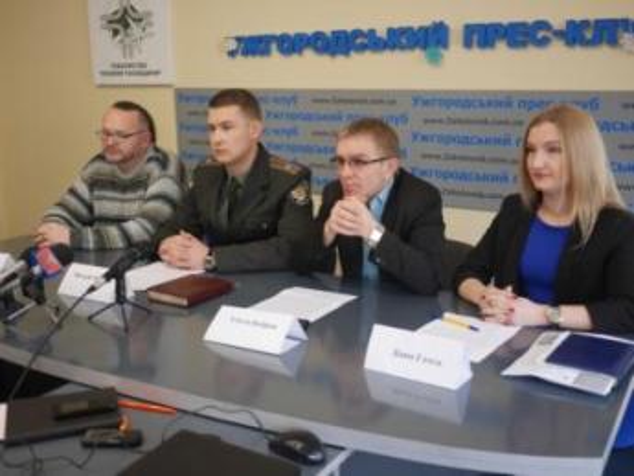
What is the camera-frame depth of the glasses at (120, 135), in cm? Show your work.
Opposite edges: (96, 132), (144, 132)
Physical size parallel to the image plane ~ 18.1 cm
Size in the image = 144 - 96 = 48 px
Focal length ~ 730 px
Depth = focal length * physical size / size in the image = 730 * 18.1 / 48 = 275.3 cm
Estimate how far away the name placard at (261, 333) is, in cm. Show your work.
Opposite edges: (210, 322), (307, 339)
Physical size parallel to the image plane ~ 24.1 cm
Size in the image = sqrt((307 - 210)**2 + (339 - 322)**2) = 98 px
Depth = focal length * physical size / size in the image = 730 * 24.1 / 98 = 179.5 cm
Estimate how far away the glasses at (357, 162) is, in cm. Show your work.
Opposite edges: (331, 158), (391, 158)
Physical size parallel to the image plane ~ 18.3 cm
Size in the image = 391 - 331 = 60 px
Depth = focal length * physical size / size in the image = 730 * 18.3 / 60 = 222.7 cm
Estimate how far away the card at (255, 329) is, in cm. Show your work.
Opposite edges: (210, 322), (307, 339)
Physical size parallel to the image plane ~ 24.1 cm
Size in the image = sqrt((307 - 210)**2 + (339 - 322)**2) = 98 px
Depth = focal length * physical size / size in the image = 730 * 24.1 / 98 = 179.5 cm
